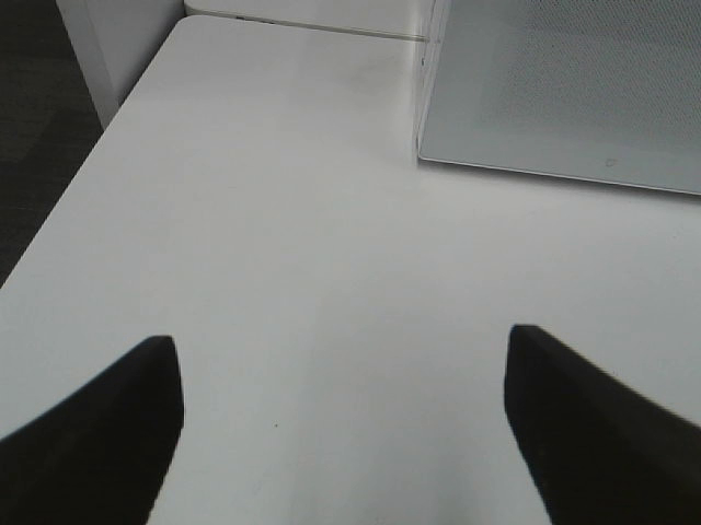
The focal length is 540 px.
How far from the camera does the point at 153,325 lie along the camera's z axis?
1.336 ft

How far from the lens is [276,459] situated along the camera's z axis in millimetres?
346

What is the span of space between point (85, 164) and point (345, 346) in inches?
12.45

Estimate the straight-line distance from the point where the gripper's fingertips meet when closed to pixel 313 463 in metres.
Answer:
0.252

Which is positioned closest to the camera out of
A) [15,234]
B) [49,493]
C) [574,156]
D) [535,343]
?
[49,493]

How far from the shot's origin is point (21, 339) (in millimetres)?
395

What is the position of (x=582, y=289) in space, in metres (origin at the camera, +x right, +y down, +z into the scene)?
(0.192, 0.042, 0.448)

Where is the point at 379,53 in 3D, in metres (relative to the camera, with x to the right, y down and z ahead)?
(0.039, -0.233, 0.680)

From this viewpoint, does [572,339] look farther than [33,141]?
No

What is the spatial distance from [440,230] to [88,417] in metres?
0.420

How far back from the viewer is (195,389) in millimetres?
374

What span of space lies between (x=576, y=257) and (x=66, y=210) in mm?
449

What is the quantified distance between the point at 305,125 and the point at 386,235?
175mm

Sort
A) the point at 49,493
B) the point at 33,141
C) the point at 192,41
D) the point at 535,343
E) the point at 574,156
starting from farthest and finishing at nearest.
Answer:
the point at 33,141 > the point at 192,41 > the point at 574,156 > the point at 535,343 > the point at 49,493

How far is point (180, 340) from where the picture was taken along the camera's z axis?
40.0cm

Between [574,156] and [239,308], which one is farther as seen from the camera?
[574,156]

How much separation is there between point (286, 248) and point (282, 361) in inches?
4.21

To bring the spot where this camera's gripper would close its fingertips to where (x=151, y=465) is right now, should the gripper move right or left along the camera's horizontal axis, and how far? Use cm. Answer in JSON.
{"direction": "left", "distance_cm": 3.7}

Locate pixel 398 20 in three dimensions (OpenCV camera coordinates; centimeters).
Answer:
(6.7, -29.5, 73.2)

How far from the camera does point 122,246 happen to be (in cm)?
45.7

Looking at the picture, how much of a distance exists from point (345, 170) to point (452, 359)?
221 millimetres

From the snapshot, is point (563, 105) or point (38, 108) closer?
point (563, 105)

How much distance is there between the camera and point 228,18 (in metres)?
0.740

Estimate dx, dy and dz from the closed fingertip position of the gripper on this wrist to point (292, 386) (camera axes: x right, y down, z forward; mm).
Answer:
(-39, 72, 259)

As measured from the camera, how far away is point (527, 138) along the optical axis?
49.0 cm

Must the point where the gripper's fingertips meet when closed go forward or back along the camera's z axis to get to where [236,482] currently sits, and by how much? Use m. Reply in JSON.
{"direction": "forward", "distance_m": 0.215}

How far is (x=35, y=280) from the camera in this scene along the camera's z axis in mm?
430
